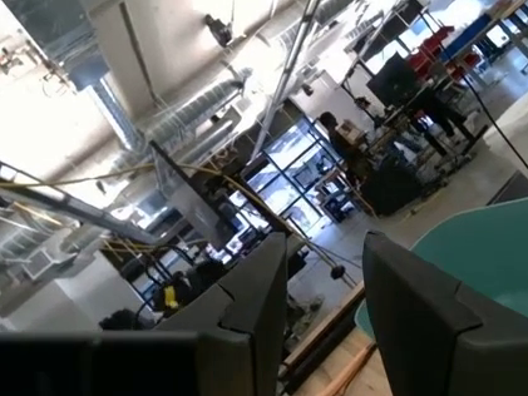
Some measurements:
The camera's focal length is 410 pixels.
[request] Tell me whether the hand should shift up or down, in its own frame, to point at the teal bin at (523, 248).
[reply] down
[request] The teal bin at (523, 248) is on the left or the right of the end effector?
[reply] right
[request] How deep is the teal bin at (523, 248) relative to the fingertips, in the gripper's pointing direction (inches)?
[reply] approx. 11.0 inches
